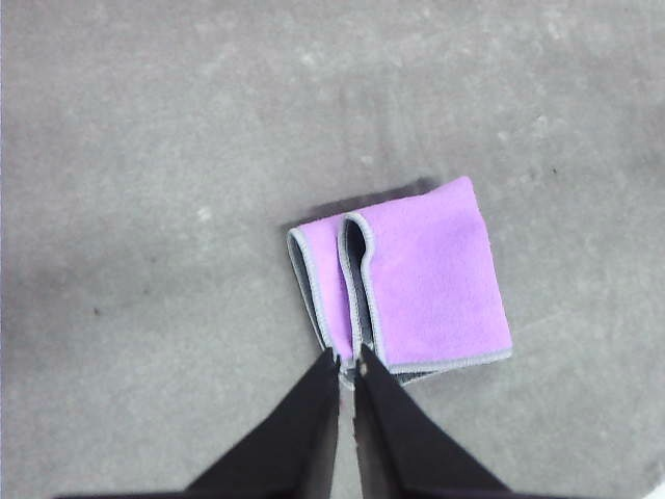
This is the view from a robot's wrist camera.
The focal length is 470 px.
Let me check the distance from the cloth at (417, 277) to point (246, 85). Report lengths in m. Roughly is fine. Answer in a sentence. The segment joining the cloth at (417, 277) and point (246, 85) has a length of 0.19 meters.
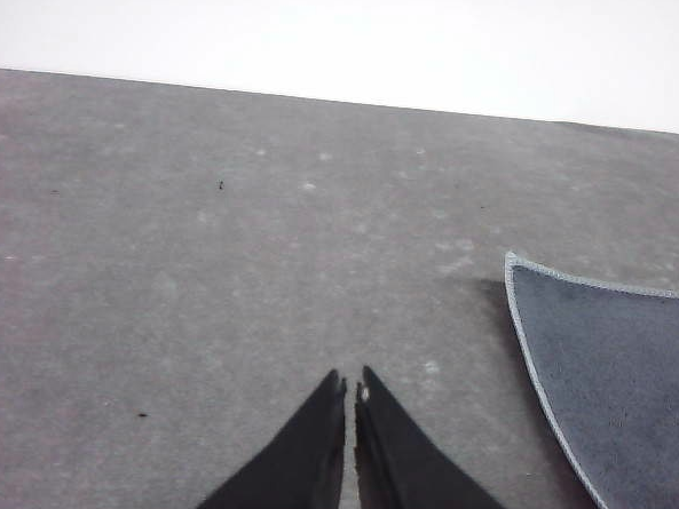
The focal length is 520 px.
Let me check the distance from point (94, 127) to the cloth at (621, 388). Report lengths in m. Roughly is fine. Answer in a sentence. The segment joining point (94, 127) and the cloth at (621, 388) has a length of 0.52 meters.
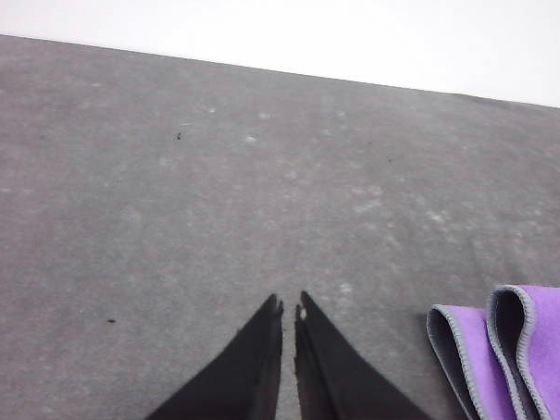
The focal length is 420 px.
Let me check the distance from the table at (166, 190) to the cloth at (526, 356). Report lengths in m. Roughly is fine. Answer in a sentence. The segment joining the table at (166, 190) and the cloth at (526, 356) has a length of 0.29 meters.
